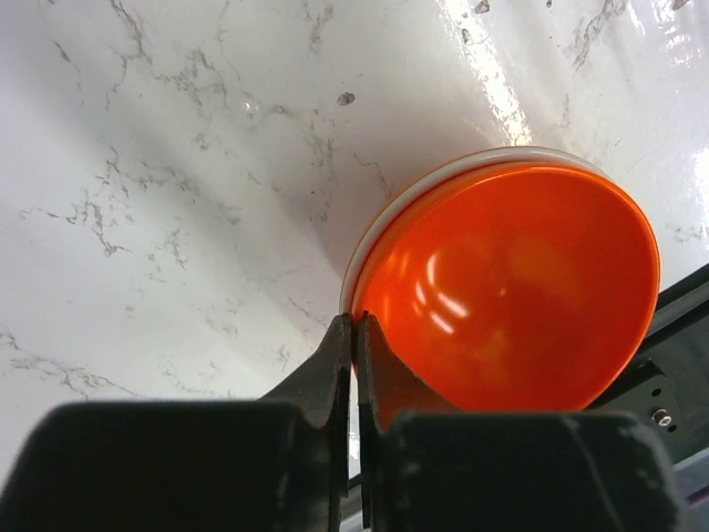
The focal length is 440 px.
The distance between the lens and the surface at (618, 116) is 19.4 cm.
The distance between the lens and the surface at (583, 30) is 17.6 cm.
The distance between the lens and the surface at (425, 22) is 16.7 cm.
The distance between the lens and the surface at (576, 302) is 17.0 cm.
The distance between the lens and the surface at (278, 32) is 16.1 cm.
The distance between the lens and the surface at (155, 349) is 21.4 cm.
